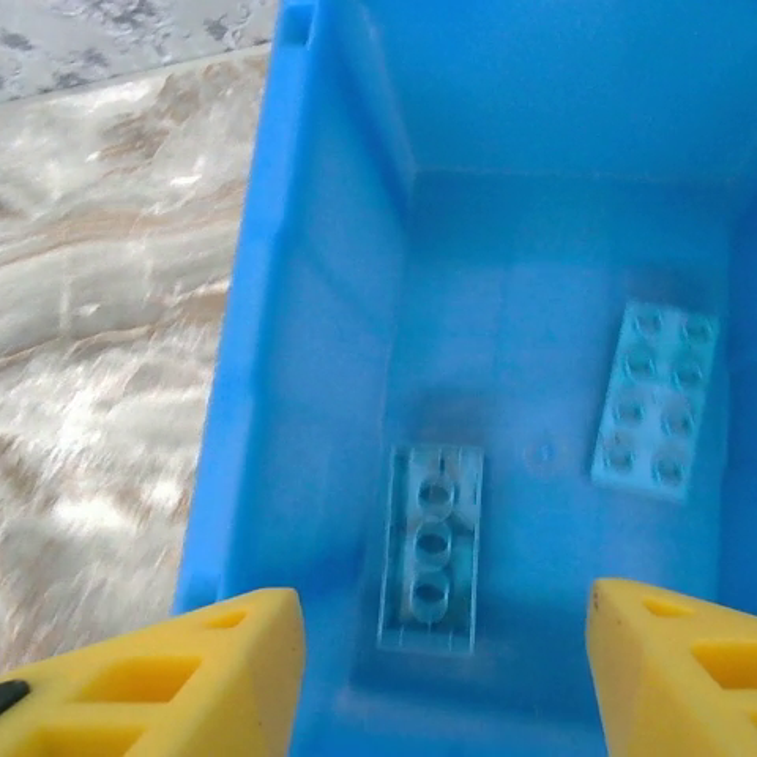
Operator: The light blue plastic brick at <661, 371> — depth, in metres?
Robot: The camera is 0.207 metres from the light blue plastic brick at <661, 371>.
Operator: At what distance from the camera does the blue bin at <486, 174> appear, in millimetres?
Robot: Maybe 246 millimetres.
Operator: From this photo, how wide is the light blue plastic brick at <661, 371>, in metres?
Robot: Approximately 0.032 metres.
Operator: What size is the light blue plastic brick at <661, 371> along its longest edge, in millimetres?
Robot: Maybe 63 millimetres.
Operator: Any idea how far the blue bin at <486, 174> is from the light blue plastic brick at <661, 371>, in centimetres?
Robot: Around 10.4 centimetres, point to point.
